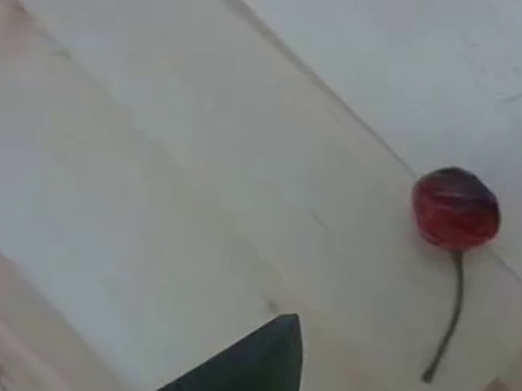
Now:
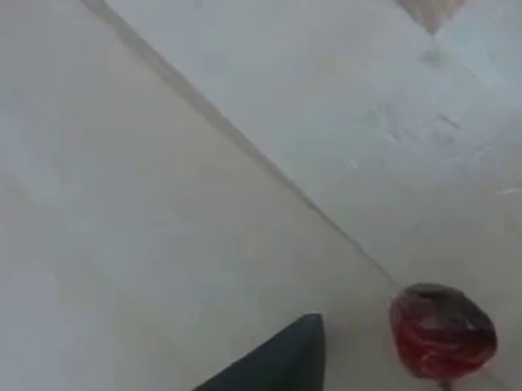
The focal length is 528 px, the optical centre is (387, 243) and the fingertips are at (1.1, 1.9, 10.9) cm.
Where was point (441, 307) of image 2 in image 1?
[455, 181]
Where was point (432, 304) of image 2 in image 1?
[448, 179]
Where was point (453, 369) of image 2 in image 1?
[464, 236]
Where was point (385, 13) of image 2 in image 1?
out of view
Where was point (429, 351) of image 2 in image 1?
[444, 216]
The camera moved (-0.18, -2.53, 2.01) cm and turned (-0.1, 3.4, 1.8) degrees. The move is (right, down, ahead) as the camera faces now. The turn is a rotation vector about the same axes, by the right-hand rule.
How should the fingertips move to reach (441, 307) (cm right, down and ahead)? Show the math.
Match in image 1: (455, 181)
Lens distortion: small
Without the rotation = (455, 181) rotated by (0.1, -3.4, -1.8) degrees = (421, 179)
Disparity in y = 179 - 307 = -128 px
Pixels from centre = 179 - 243 = -64 px
Depth = (focal length × move down - pixels from centre × move ahead) / disparity = (528 × (-2.53) - (-64) × 2.01) / (-128) = (-1335.84 - (-128.64)) / (-128) = -1207.2 / (-128) = 9.4 cm
Right of the camera = (x - centre x) × depth / focal length = (441 - 387) × 9.4 / 528 = 1.0 cm
Down from the camera = (y - centre y) × depth / focal length = (307 - 243) × 9.4 / 528 = 1.1 cm
From the fingertips = (right, down, depth) - fingertips = (1.0, 1.1, 9.4) - (1.1, 1.9, 10.9) = (-0.1, -0.8, -1.5) cm
Between the fingers? maybe
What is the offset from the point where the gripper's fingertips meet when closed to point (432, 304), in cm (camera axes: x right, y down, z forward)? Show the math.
Match in image 1: (448, 179)
Lens distortion: small
Without the rotation = (448, 179) rotated by (0.1, -3.4, -1.8) degrees = (414, 177)
Disparity in y = 177 - 304 = -127 px
Pixels from centre = 177 - 243 = -66 px
Depth = (focal length × move down - pixels from centre × move ahead) / disparity = (528 × (-2.53) - (-66) × 2.01) / (-127) = (-1335.84 - (-132.66)) / (-127) = -1203.18 / (-127) = 9.5 cm
Right of the camera = (x - centre x) × depth / focal length = (432 - 387) × 9.5 / 528 = 0.8 cm
Down from the camera = (y - centre y) × depth / focal length = (304 - 243) × 9.5 / 528 = 1.1 cm
From the fingertips = (right, down, depth) - fingertips = (0.8, 1.1, 9.5) - (1.1, 1.9, 10.9) = (-0.3, -0.8, -1.4) cm
Between the fingers? maybe
